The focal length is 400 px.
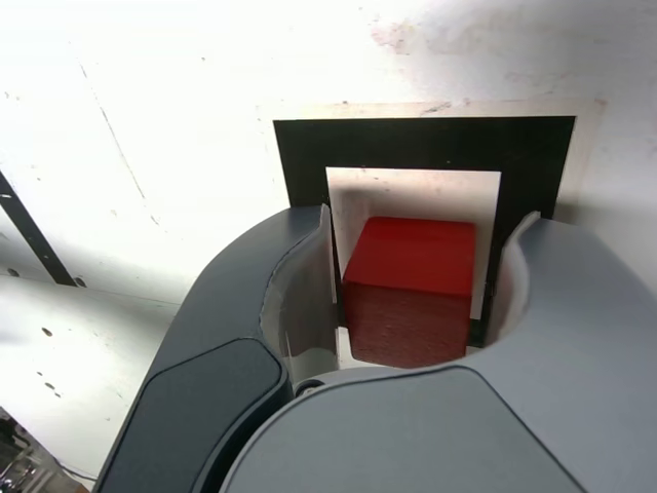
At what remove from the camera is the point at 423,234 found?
14.4 cm

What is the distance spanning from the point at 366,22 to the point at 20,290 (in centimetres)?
31.4

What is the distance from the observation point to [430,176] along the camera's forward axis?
0.460ft

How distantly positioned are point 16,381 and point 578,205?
535mm

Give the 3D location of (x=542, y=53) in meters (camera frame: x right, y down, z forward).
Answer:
(0.060, -0.053, 0.109)

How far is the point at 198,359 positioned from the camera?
0.242ft

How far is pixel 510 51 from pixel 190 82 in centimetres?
10.8

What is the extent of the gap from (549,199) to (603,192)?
0.049 feet

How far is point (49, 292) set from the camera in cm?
28.2

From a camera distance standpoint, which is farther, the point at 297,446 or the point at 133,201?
the point at 133,201

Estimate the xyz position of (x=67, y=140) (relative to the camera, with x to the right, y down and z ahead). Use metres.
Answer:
(-0.121, -0.050, 0.186)

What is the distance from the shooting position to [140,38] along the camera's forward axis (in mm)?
143

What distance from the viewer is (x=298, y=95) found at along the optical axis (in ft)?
0.45

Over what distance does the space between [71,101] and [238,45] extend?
8.9 centimetres

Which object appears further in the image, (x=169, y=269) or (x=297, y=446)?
(x=169, y=269)

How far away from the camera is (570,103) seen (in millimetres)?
114

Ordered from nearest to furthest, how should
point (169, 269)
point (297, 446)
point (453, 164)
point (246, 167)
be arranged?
point (297, 446)
point (453, 164)
point (246, 167)
point (169, 269)

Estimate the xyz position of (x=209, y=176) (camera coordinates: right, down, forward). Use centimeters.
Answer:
(-4.9, -3.0, 17.1)

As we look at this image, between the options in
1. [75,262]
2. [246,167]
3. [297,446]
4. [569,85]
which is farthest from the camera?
[75,262]

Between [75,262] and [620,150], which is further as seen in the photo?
[75,262]

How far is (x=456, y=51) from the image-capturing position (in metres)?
0.12

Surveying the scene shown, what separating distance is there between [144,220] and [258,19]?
0.12 metres

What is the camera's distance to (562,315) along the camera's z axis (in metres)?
0.07
